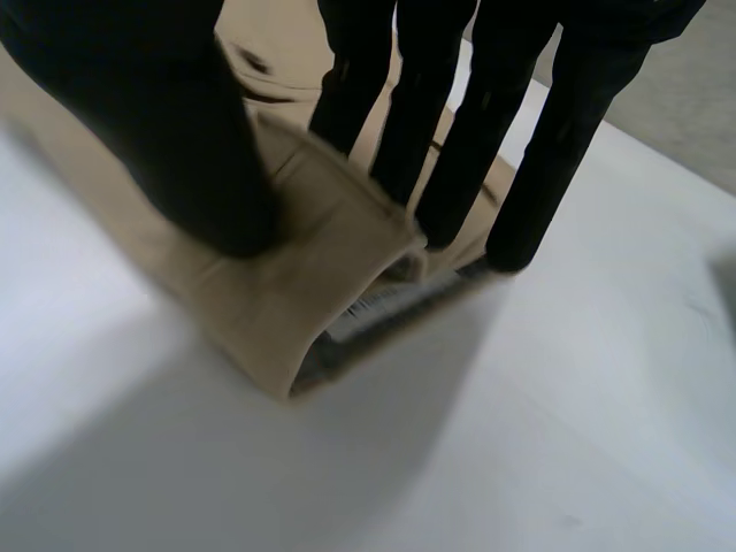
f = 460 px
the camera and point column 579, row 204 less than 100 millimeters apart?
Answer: no
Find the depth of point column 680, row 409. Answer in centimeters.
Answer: Its depth is about 19.0 centimeters.
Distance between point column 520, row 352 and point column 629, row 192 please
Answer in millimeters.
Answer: Roughly 281 millimeters.
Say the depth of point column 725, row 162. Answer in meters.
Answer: Point column 725, row 162 sits about 0.539 meters away.
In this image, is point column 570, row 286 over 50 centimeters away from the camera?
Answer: no
